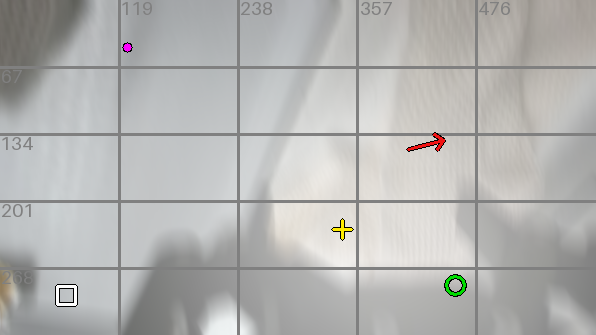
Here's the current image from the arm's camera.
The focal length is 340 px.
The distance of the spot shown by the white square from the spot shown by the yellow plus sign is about 8.9 in.
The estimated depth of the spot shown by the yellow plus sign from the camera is 8.9 in.
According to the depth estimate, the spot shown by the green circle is 3.6 in from the camera.
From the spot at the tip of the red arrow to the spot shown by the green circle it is 5.1 in.
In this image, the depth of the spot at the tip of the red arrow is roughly 8.1 in.
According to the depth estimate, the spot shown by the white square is 10.6 in from the camera.
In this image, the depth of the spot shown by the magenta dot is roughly 7.4 in.
